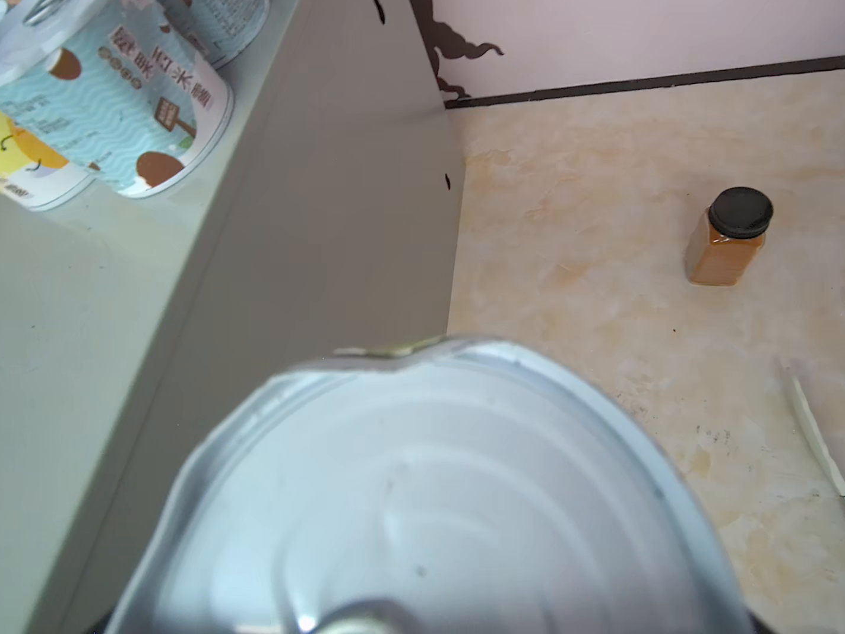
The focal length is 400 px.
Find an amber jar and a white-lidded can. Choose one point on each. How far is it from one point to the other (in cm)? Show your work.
Amber jar: pixel (728, 239), depth ≈ 34.8 cm
White-lidded can: pixel (546, 496), depth ≈ 5.8 cm
Offset in the image plane ≈ 25.2 cm
Depth offset = 34.8 - 5.8 = 29.0 cm
Straight-line distance = √(offset in the image plane² + depth offset²) = √(25.2² + 29.0²) = 38.4 cm
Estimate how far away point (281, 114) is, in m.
0.215
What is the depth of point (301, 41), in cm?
23.3
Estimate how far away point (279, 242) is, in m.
0.210
